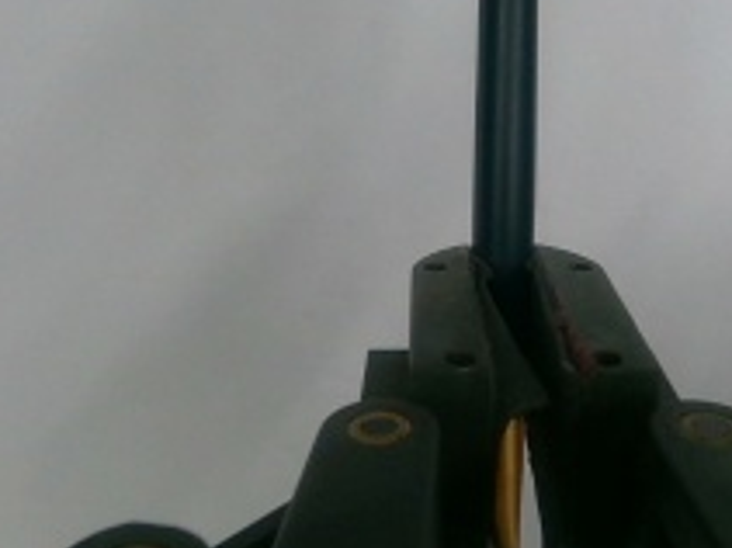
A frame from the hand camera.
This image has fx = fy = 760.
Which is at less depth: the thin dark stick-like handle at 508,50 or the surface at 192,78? The thin dark stick-like handle at 508,50 is the nearer one.
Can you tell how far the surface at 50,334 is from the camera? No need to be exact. Maybe 7 in.
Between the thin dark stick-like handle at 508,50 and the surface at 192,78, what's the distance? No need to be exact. ~4 in
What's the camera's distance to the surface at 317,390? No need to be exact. Maybe 7 in.
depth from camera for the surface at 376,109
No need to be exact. Its depth is about 7 in.
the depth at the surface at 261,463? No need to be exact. Its depth is about 7 in.
